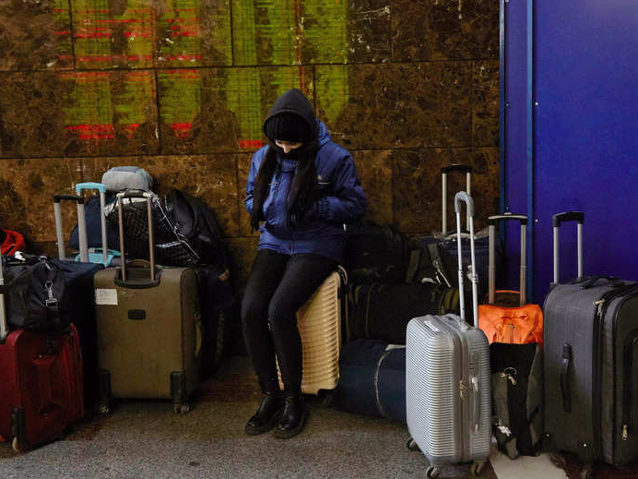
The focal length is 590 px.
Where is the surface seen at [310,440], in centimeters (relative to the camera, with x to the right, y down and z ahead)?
(-4, 89, 261)

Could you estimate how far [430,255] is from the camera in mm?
3276

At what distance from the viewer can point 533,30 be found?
3095 mm

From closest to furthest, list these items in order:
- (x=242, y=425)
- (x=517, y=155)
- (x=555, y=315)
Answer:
(x=555, y=315), (x=242, y=425), (x=517, y=155)

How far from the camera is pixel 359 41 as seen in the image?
12.0 feet

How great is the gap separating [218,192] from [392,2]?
1610 mm

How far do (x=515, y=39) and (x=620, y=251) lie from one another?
1461 millimetres

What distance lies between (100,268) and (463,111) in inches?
92.8

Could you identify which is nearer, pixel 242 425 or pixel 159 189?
pixel 242 425

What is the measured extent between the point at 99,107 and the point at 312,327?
2038mm

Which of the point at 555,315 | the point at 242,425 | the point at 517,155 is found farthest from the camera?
the point at 517,155

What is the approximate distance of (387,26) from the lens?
3647 mm

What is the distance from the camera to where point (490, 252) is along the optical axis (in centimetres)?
264

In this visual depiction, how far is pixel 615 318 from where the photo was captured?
6.96 feet

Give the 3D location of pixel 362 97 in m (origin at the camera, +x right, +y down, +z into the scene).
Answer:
(0.28, -0.89, 3.71)

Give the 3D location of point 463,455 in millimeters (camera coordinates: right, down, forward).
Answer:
(538, 804, 2195)

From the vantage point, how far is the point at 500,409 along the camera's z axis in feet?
7.73

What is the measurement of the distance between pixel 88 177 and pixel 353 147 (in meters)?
1.72

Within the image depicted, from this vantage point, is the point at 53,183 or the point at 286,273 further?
the point at 53,183

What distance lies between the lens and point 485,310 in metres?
2.57

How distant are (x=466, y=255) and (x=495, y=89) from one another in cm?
117

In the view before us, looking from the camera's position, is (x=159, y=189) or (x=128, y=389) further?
(x=159, y=189)

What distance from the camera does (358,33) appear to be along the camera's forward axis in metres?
3.65
